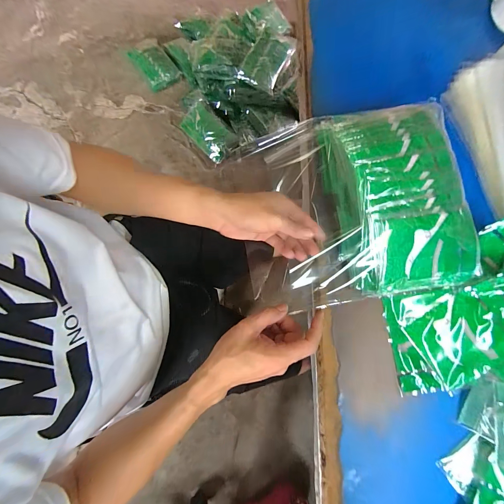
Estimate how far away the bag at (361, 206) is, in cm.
38.7
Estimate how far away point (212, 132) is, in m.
1.139
